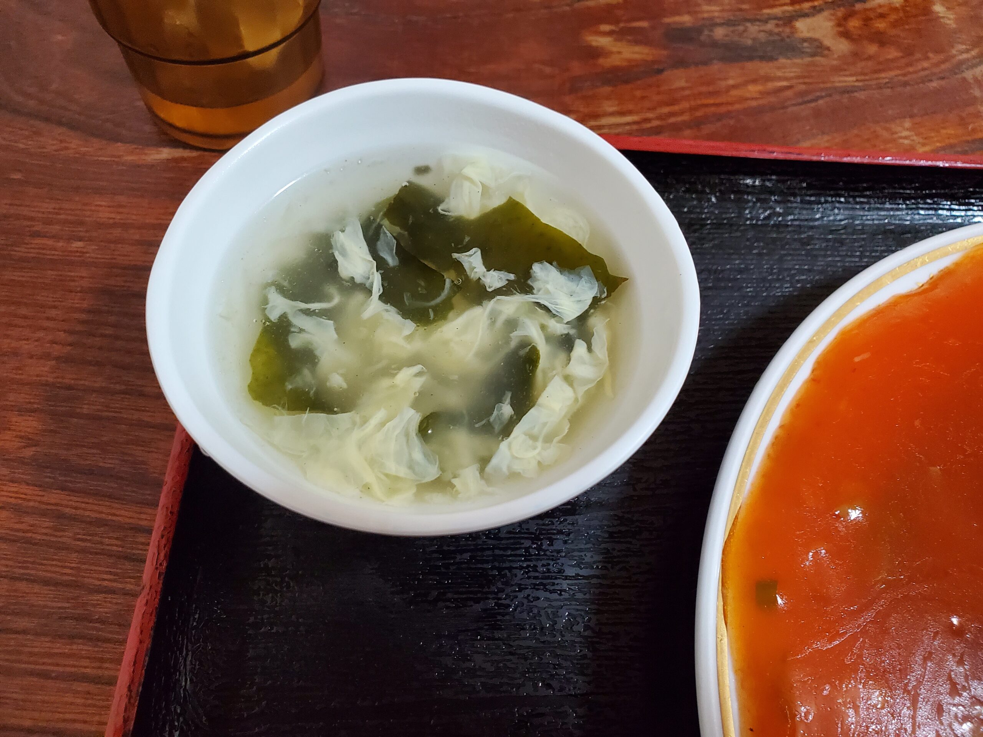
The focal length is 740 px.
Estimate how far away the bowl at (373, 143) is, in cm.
18.1
